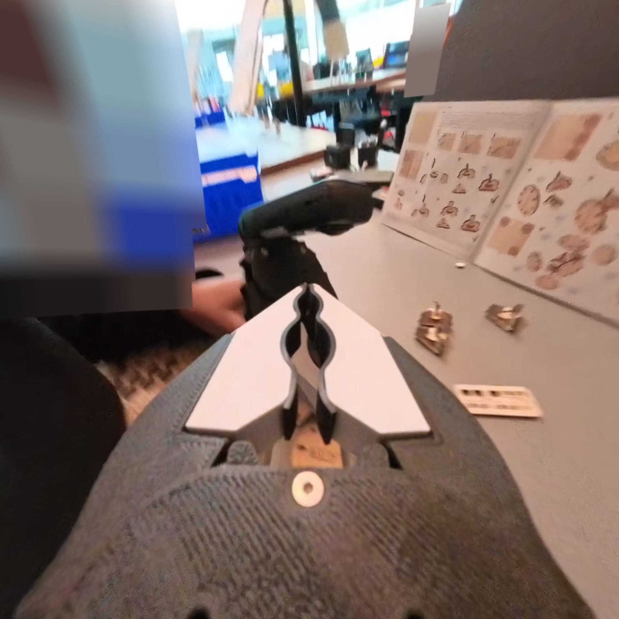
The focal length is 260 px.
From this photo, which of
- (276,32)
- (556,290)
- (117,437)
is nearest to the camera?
(117,437)

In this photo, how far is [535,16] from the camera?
0.895ft

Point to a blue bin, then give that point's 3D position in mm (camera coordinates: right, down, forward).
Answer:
[231,191], at (-136, -207, 453)

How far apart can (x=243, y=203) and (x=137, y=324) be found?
0.938ft

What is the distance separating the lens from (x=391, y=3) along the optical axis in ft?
14.290

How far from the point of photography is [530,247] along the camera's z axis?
28.3 cm

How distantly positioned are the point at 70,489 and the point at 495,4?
2.037 feet

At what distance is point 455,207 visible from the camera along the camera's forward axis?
0.345 meters

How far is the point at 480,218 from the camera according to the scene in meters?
0.321

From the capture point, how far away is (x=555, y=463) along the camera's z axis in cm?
17.3

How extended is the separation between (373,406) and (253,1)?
1524 millimetres

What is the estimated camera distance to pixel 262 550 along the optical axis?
0.139 ft

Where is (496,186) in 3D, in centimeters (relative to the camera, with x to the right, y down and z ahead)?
(21.7, -14.2, 30.0)

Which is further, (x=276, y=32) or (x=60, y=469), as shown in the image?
(x=276, y=32)

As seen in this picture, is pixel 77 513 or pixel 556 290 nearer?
pixel 77 513

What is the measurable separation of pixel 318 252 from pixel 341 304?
0.319m

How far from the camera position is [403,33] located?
4.300 metres

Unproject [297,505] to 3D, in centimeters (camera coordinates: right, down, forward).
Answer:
(-0.2, 3.6, 4.8)
